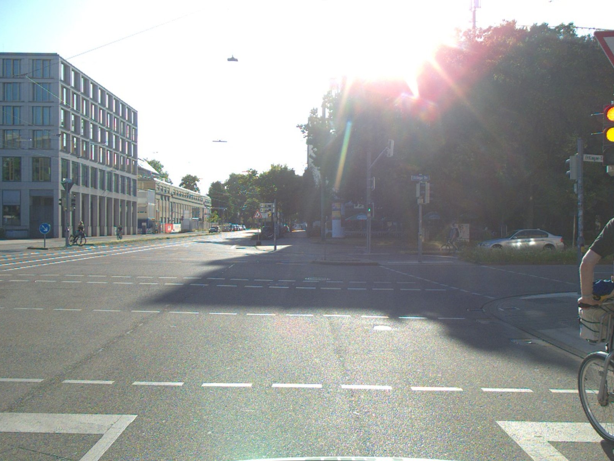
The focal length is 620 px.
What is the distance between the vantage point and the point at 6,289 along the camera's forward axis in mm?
14550

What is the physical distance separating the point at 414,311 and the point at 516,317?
195 centimetres

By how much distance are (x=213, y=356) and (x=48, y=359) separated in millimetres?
1886

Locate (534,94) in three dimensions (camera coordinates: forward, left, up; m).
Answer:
(41.65, -15.46, 8.78)

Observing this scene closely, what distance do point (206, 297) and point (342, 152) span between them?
141ft

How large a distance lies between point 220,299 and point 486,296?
6293 mm

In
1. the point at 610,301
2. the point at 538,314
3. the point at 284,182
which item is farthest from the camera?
the point at 284,182

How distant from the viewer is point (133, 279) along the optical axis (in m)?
17.9

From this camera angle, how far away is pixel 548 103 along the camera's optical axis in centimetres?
4263

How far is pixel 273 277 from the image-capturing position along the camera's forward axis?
19.1 meters

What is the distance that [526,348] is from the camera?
8.46m

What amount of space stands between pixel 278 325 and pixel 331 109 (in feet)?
142

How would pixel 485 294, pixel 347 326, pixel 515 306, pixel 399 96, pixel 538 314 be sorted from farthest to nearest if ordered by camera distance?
pixel 399 96 > pixel 485 294 > pixel 515 306 > pixel 538 314 > pixel 347 326

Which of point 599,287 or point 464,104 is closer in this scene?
point 599,287

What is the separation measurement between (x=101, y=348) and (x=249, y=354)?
1.90 meters

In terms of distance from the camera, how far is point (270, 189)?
255 feet

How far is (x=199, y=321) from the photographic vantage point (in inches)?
404

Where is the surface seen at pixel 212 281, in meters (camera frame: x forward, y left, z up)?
(17.54, 2.67, -1.36)

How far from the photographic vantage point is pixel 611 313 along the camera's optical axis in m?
4.34

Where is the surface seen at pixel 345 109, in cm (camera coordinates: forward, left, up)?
(4932, -309, 919)

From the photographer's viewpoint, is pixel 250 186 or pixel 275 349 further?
pixel 250 186

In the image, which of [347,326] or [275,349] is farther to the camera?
[347,326]

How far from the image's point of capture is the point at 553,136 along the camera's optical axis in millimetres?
42442
